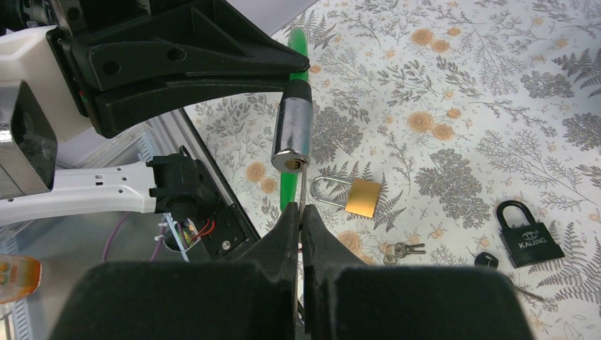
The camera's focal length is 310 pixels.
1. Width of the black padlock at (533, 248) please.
~5.5 cm
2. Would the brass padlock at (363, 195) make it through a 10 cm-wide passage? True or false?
true
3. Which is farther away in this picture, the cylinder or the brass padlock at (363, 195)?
the brass padlock
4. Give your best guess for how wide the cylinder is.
~2.0 cm
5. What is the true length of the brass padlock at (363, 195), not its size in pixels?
~11.6 cm
